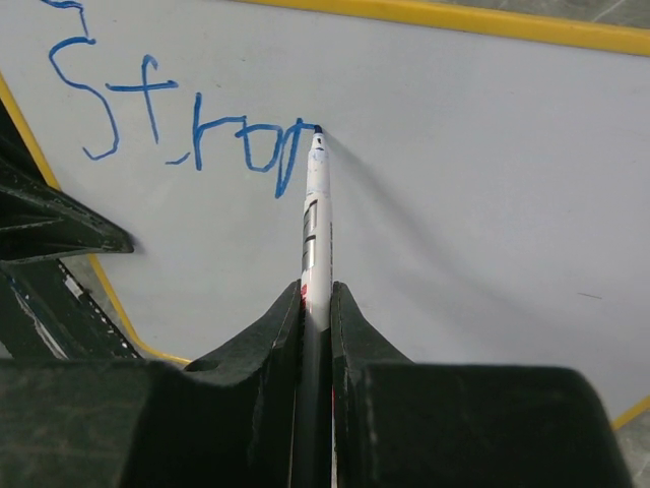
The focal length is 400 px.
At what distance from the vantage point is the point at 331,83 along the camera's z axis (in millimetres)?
141

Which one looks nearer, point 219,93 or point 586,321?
point 219,93

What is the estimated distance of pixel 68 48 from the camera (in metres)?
0.157

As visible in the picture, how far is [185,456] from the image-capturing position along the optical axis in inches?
1.69

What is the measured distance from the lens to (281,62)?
0.140 metres

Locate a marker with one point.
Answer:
(316, 208)

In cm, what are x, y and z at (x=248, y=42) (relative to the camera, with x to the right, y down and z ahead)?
(-2.9, -6.9, 13.8)

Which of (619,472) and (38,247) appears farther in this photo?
(38,247)

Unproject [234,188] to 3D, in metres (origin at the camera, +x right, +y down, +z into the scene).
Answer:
(-0.046, -0.025, 0.185)

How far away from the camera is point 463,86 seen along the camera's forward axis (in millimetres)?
131

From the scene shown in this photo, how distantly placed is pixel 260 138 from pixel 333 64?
1.76 inches

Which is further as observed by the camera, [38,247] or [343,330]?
[38,247]

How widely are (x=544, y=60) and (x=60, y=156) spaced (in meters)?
0.218

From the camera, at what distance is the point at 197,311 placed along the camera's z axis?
0.879 ft

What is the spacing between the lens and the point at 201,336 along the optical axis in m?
0.289

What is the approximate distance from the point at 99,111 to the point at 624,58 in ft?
0.650

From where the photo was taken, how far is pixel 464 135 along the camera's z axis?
0.142 metres

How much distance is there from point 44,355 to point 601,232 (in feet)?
1.714
